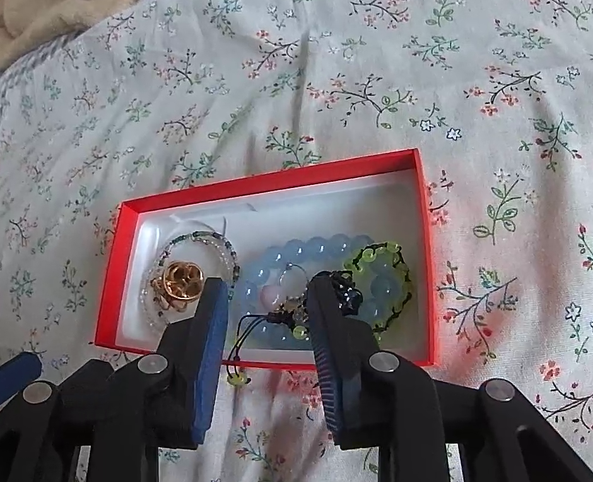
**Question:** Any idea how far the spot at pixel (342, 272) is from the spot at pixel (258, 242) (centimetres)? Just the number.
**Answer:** 5.6

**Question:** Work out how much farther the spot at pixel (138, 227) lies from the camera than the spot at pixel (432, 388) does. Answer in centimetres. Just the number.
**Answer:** 16.0

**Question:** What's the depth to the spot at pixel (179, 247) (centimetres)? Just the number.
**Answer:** 22.8

